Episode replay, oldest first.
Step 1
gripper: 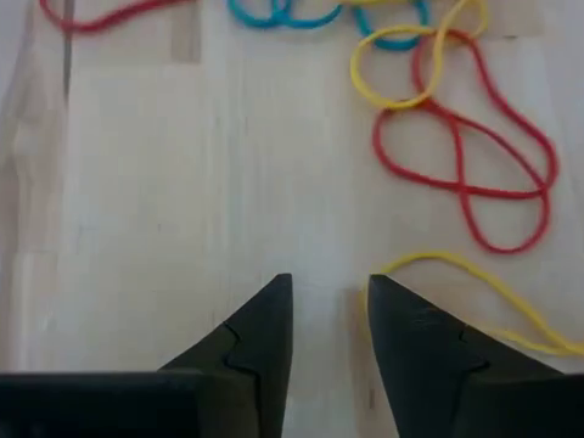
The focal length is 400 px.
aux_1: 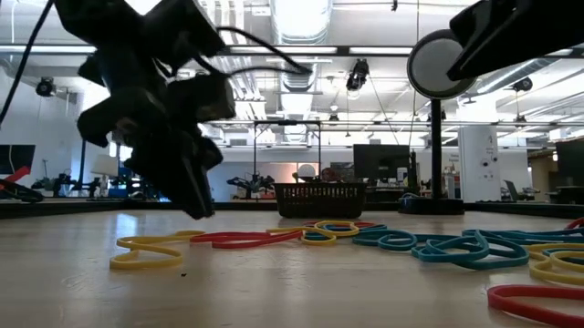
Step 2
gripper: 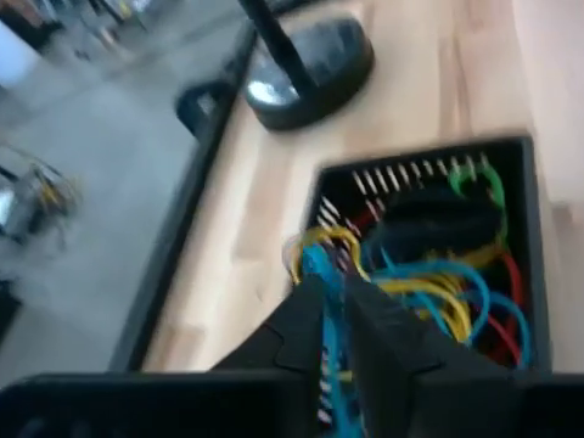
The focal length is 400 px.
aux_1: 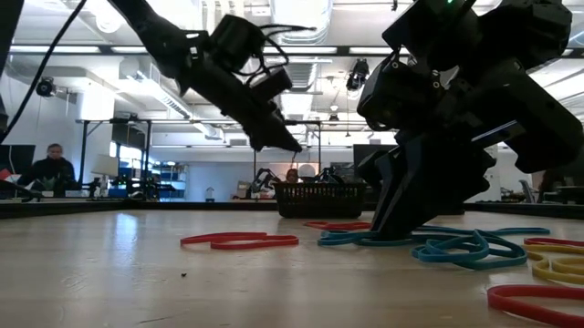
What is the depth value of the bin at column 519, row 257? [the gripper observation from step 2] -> 17.1 cm or so.
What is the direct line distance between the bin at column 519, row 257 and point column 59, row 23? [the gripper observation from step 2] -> I get 551.3 cm.
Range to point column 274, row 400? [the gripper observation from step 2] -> The depth is 3.5 cm.
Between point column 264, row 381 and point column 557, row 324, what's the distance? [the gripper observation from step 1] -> 11.4 cm
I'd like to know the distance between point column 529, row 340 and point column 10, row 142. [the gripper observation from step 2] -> That's roughly 483.0 cm.
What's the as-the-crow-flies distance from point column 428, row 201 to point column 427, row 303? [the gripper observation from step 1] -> 5.7 cm
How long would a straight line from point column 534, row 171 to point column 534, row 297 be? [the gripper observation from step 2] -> 5.8 cm or so.
